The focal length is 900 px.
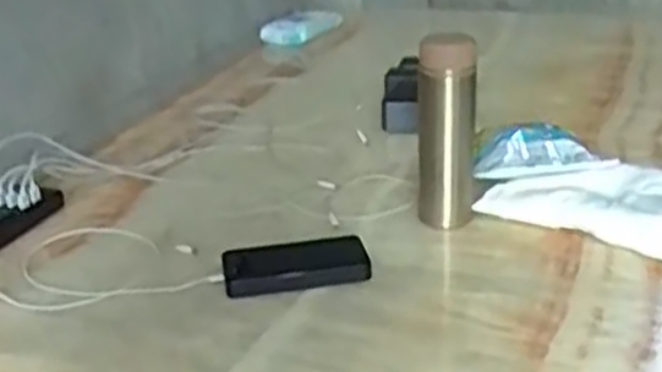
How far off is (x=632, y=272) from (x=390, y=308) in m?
0.279

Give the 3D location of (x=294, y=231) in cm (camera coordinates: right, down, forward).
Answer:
(-4.6, 5.8, 113.3)

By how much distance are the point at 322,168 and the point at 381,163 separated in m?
0.108

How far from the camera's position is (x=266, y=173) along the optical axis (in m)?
1.392

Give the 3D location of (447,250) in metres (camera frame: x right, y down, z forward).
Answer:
(0.139, 0.077, 1.074)

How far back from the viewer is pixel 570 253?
3.415 feet

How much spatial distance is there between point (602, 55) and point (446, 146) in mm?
909

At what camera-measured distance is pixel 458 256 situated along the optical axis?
3.480ft

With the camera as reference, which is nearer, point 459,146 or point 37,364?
point 37,364

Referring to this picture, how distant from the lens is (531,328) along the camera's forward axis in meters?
0.896

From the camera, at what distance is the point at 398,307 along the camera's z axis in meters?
0.944

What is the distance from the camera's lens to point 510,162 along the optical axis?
1215mm

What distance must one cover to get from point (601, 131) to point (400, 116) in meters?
0.319

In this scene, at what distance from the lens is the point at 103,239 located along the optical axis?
1.135 meters

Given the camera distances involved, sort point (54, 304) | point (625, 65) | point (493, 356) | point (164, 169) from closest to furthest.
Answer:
point (493, 356) → point (54, 304) → point (164, 169) → point (625, 65)

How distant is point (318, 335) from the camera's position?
0.893 metres

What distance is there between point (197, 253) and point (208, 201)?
0.152 metres

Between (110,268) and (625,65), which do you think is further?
(625,65)

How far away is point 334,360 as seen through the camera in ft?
2.794

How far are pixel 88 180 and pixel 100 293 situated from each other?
0.348m

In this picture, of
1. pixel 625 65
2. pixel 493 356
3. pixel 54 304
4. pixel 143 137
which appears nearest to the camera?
pixel 493 356

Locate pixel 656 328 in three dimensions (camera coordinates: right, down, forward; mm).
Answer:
(322, 141, 890)
